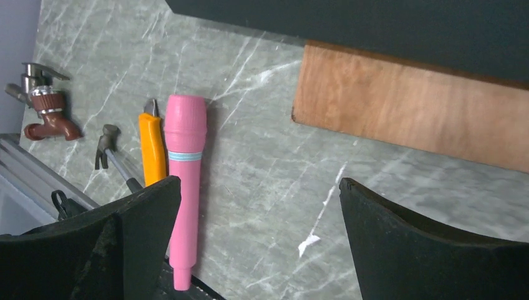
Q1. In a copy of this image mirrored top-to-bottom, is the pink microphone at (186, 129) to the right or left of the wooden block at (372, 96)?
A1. left

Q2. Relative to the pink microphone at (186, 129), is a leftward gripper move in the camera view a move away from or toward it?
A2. toward

